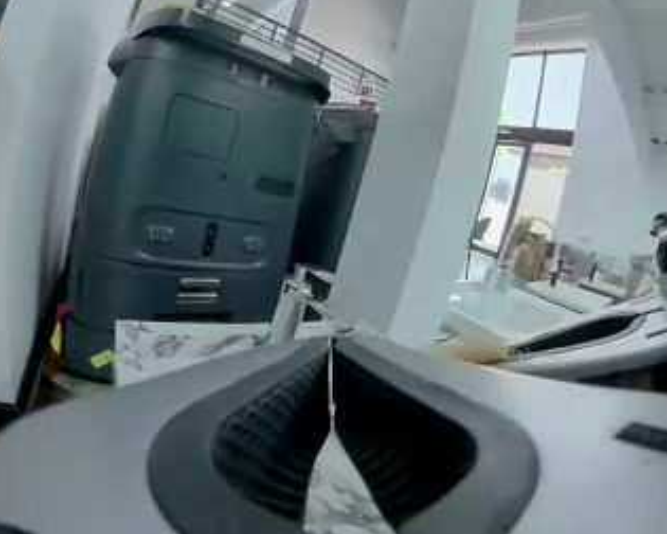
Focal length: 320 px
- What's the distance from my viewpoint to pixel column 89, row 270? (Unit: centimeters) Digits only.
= 62.8
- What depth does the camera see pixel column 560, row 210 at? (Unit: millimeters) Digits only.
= 4735
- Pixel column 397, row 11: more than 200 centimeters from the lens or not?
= Yes.
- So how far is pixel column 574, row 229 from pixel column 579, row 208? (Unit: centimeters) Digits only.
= 35.5
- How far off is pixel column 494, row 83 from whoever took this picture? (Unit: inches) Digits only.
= 25.4
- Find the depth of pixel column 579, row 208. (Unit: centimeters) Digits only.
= 447.8
